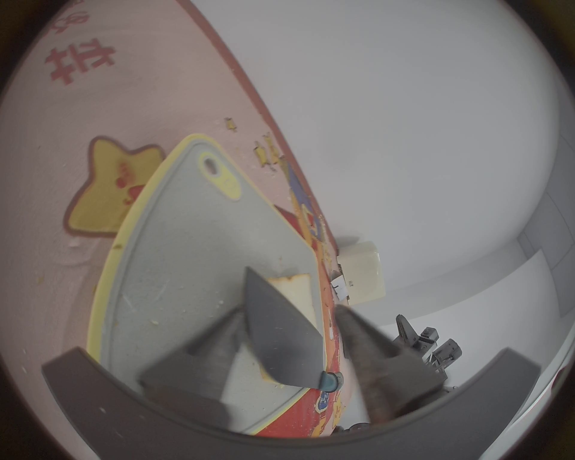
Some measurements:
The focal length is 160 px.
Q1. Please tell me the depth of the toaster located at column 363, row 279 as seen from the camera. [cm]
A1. Approximately 54.8 cm.

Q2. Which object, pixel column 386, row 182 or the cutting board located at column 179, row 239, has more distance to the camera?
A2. Pixel column 386, row 182 is deeper.

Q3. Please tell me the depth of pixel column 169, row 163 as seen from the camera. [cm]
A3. Roughly 7.0 cm.

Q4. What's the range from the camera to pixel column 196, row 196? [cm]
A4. Close to 8.4 cm.

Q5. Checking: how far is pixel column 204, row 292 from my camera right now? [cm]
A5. Around 7.2 cm.

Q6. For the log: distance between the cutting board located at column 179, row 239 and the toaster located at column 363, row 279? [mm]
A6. Around 617 mm.

